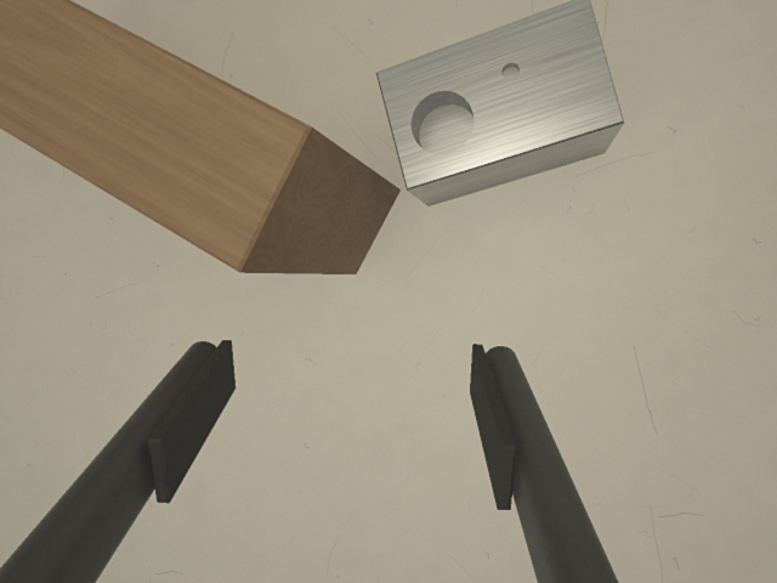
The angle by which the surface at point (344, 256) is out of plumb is 0 deg.
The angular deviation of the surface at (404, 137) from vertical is 89 deg.
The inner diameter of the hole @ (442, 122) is 0.7 inches.
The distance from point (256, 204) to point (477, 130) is 2.9 inches.
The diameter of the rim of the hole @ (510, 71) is 0.2 inches.
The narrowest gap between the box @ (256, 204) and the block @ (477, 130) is 0.3 inches.
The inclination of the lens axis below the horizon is 76 deg.
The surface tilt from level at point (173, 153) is 0 deg.
